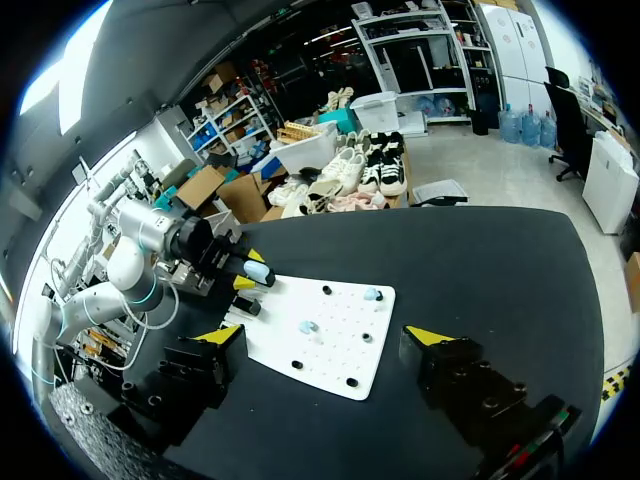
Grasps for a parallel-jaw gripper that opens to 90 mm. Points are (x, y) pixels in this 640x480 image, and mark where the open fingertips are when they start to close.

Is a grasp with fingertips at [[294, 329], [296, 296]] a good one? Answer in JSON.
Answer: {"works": false, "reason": "misses"}

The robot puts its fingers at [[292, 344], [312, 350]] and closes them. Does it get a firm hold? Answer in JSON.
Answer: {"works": false, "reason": "misses"}

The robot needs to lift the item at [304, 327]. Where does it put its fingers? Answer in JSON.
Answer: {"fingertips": [[294, 327], [330, 332]]}

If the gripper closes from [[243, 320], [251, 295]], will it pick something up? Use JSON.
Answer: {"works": false, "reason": "blocked"}

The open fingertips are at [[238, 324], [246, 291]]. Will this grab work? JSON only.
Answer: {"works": false, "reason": "blocked"}

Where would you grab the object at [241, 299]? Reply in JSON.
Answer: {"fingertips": [[235, 311], [268, 304]]}

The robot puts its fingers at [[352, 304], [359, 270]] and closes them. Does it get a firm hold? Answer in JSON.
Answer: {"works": false, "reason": "misses"}

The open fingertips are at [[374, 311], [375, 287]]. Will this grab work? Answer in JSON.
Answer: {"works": true}

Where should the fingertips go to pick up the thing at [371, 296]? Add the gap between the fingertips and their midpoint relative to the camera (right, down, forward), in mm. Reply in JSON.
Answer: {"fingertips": [[373, 318], [377, 281]], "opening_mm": 57, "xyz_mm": [69, 65, 273]}

